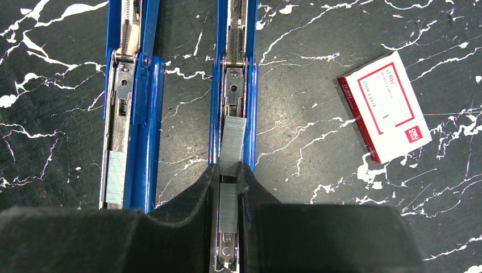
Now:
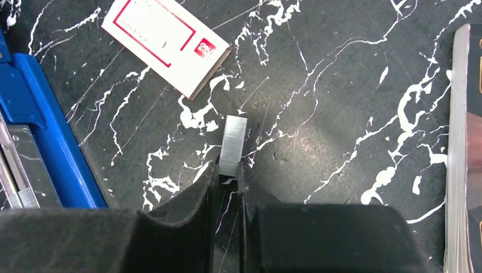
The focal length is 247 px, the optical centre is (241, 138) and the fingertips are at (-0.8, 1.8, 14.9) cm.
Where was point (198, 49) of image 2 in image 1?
[408, 131]
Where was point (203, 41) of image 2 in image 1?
[415, 128]
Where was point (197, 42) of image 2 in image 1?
[410, 126]
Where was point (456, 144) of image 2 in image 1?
out of view
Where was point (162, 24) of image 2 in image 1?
[393, 100]
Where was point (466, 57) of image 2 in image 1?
out of view
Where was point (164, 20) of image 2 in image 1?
[396, 99]
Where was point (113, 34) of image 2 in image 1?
[351, 88]
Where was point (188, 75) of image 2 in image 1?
[390, 148]
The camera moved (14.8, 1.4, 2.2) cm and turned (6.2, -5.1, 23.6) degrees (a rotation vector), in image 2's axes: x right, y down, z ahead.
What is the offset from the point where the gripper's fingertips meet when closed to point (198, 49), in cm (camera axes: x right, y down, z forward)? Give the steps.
Match in image 1: (408, 131)
Lens distortion: small
Corrected for the turn = (408, 131) rotated by (-6.2, 5.1, -23.6) degrees = (427, 83)
Parallax in x = 427 - 198 = 229 px
Pixels from centre = 427 - 241 = 186 px
Depth = (focal length · move right - pixels from centre · move ahead) / parallax = (247 · 14.8 - 186 · 2.2) / 229 = (3655.6 - 409.2) / 229 = 3246.4 / 229 = 14.2 cm
Right of the camera = (x - centre x) · depth / focal length = (198 - 241) · 14.2 / 247 = -2.5 cm
Down from the camera = (y - centre y) · depth / focal length = (49 - 138) · 14.2 / 247 = -5.1 cm
From the fingertips = (right, down, depth) - fingertips = (-2.5, -5.1, 14.2) - (-0.8, 1.8, 14.9) = (-1.7, -6.9, -0.7) cm
Would closing now pinch that exact spot? no
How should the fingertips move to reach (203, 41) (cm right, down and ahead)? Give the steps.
Match in image 1: (415, 128)
Lens distortion: small
Corrected for the turn = (415, 128) rotated by (-6.2, 5.1, -23.6) degrees = (432, 77)
Parallax in x = 432 - 203 = 229 px
Pixels from centre = 432 - 241 = 191 px
Depth = (focal length · move right - pixels from centre · move ahead) / parallax = (247 · 14.8 - 191 · 2.2) / 229 = (3655.6 - 420.2) / 229 = 3235.4 / 229 = 14.1 cm
Right of the camera = (x - centre x) · depth / focal length = (203 - 241) · 14.1 / 247 = -2.2 cm
Down from the camera = (y - centre y) · depth / focal length = (41 - 138) · 14.1 / 247 = -5.5 cm
From the fingertips = (right, down, depth) - fingertips = (-2.2, -5.5, 14.1) - (-0.8, 1.8, 14.9) = (-1.4, -7.3, -0.8) cm
Would closing now pinch that exact spot? no
